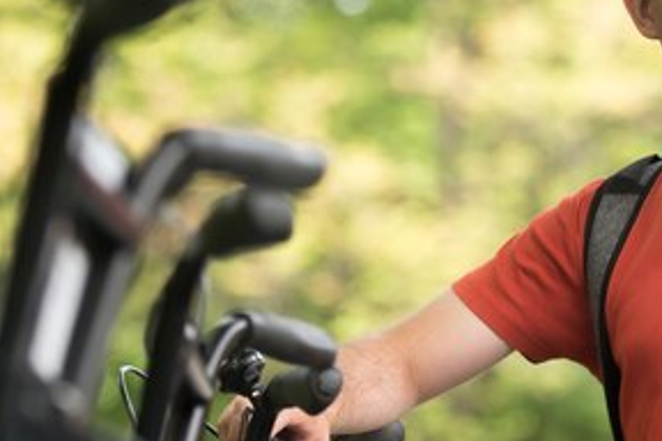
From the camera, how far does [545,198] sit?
73.1 ft

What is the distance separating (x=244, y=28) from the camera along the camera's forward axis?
885 inches

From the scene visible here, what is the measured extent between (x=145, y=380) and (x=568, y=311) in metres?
1.35

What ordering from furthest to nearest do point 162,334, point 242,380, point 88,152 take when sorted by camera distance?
point 242,380 → point 162,334 → point 88,152

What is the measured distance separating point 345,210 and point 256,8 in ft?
8.01

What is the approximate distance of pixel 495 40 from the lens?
70.7 feet

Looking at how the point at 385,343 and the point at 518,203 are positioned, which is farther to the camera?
the point at 518,203

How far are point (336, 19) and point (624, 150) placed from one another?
261 centimetres

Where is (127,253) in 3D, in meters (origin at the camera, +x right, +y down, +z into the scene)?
(-0.17, 0.03, 2.39)

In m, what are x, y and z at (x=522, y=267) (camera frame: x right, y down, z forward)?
(0.28, 0.07, 4.08)

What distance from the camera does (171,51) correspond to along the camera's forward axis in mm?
21296

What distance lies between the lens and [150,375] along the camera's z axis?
2782mm

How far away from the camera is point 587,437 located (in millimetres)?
24011

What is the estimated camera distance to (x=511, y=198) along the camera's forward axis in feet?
72.7

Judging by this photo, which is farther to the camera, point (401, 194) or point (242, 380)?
point (401, 194)

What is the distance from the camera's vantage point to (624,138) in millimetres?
22693

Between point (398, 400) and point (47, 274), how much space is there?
6.05ft

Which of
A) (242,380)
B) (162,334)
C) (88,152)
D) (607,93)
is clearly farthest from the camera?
(607,93)

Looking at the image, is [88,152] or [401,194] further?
[401,194]

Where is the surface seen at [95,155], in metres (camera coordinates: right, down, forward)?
(-0.20, -0.06, 2.36)

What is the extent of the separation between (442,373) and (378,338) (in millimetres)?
113

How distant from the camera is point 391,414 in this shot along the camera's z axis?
4016 millimetres

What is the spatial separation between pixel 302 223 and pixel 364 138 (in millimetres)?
1401
